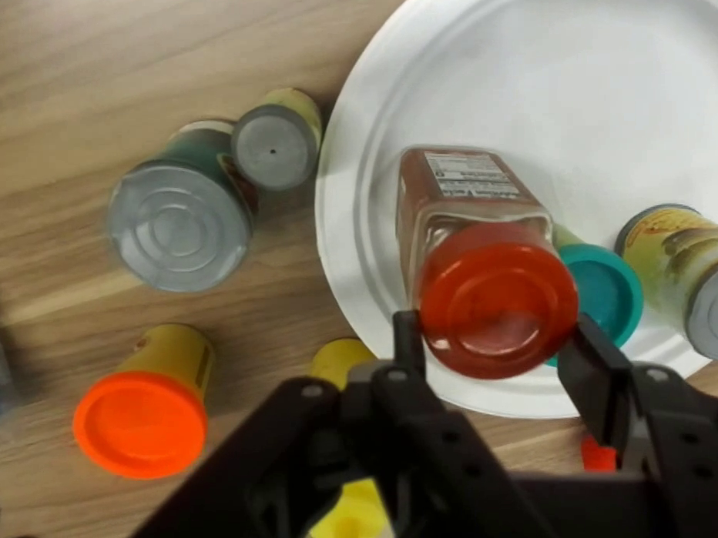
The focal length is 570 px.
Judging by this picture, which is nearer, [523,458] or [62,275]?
[62,275]

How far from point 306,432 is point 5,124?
203mm

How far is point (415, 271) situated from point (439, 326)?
2.7 centimetres

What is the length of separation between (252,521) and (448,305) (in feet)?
0.255

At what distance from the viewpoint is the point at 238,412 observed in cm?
29.7

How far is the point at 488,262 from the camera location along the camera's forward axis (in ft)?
0.470

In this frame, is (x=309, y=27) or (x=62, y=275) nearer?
(x=309, y=27)

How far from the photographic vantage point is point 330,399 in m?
0.119

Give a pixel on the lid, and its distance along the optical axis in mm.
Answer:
[500, 298], 146 mm

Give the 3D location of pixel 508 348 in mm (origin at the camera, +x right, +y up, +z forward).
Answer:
(41, -22, 152)

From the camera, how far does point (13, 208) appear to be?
249 mm

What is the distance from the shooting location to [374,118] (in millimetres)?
214

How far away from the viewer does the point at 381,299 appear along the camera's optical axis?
0.830ft

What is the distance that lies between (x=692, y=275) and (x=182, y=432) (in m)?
0.208

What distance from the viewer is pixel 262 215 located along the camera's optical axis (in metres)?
0.251

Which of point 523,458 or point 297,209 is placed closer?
point 297,209

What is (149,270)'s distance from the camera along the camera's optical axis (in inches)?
7.51

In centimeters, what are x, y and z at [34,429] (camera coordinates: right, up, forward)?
(-16.6, -8.3, 30.0)
